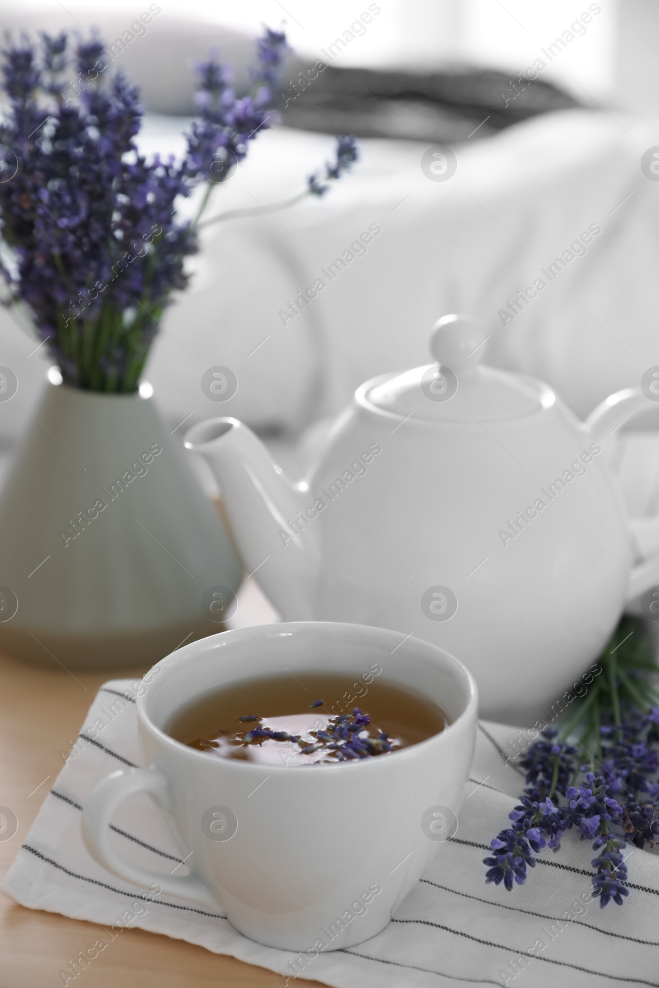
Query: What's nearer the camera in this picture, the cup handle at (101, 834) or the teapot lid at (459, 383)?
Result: the cup handle
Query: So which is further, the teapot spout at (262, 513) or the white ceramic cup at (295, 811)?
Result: the teapot spout
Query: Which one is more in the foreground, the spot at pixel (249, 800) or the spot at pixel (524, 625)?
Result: the spot at pixel (249, 800)
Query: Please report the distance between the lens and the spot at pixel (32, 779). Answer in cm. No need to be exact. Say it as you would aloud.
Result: fifty-two centimetres
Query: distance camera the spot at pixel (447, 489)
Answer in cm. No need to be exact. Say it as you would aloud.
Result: fifty-three centimetres
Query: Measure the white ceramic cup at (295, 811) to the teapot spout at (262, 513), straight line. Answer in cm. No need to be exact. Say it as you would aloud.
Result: eighteen centimetres
